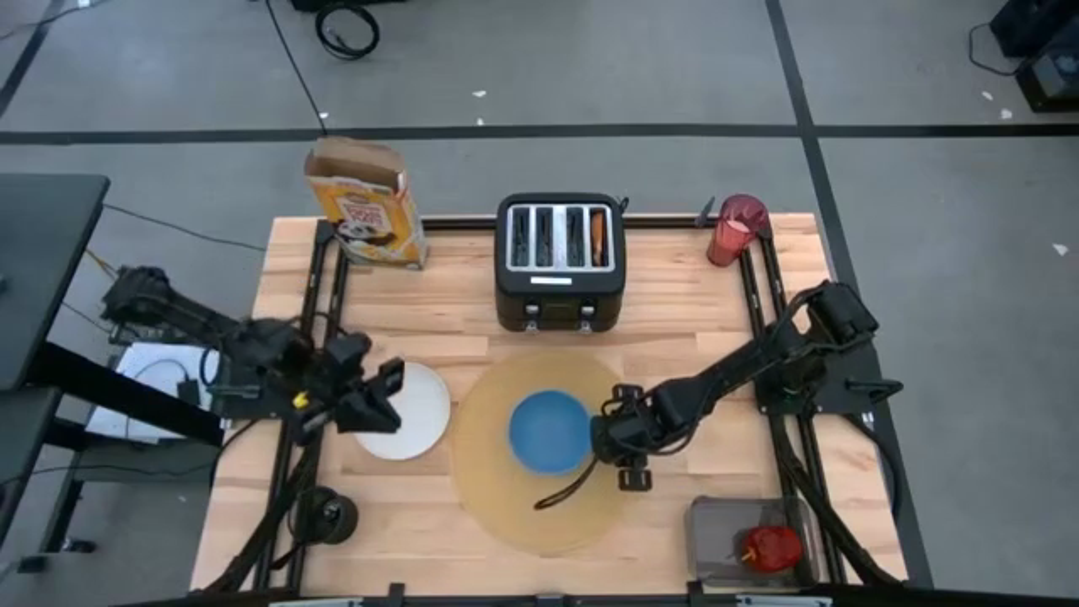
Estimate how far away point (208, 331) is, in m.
0.76
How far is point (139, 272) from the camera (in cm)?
81.4
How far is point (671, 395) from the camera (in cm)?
76.9
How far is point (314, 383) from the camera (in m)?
0.72
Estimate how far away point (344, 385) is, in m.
0.72
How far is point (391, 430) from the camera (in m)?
0.69
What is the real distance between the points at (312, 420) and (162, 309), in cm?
30.2
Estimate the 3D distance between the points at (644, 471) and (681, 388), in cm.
21.0
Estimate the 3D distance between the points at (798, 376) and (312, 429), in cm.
75.0
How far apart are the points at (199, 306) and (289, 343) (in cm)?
19.2
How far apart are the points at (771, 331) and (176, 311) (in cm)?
81.6
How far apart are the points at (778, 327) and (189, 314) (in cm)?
80.6
